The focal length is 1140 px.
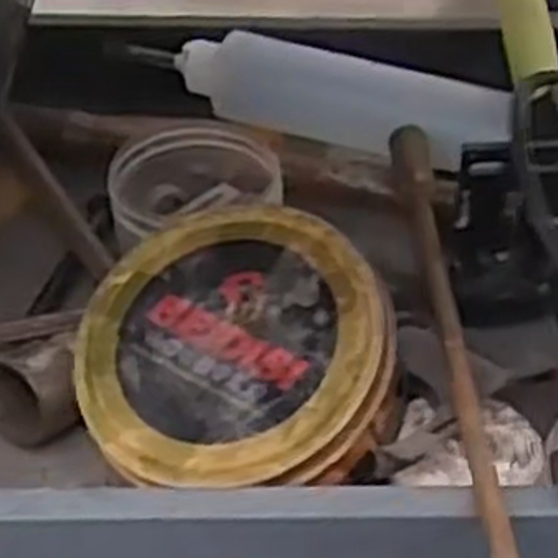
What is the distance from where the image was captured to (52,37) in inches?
26.95

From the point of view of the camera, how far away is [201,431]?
0.433 m

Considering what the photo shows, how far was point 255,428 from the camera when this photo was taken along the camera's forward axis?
1.410ft

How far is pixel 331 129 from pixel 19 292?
189mm

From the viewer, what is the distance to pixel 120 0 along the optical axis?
1550 mm

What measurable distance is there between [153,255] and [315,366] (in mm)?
92

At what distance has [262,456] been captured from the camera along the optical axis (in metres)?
0.420

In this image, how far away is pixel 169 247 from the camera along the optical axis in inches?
18.90

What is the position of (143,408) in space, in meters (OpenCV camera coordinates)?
(-0.052, 0.050, 0.444)

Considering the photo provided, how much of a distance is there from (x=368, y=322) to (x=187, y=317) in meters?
0.075

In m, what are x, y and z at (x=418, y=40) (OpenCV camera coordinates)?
(0.077, -0.132, 0.633)

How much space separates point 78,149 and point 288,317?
0.244 m

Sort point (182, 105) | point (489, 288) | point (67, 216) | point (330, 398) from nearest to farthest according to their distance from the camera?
point (330, 398)
point (489, 288)
point (67, 216)
point (182, 105)

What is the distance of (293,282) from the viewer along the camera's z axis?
1.495ft

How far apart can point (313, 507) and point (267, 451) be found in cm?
2.8

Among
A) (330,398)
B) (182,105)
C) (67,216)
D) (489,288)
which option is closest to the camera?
(330,398)

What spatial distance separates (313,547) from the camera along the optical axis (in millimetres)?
541

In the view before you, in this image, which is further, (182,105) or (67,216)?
(182,105)

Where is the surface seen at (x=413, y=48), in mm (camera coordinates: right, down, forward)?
(74, -127, 629)

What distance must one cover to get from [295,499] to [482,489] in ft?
0.223

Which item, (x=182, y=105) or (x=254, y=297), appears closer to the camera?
(x=254, y=297)

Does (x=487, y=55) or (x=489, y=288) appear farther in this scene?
(x=487, y=55)

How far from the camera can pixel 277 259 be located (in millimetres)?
464
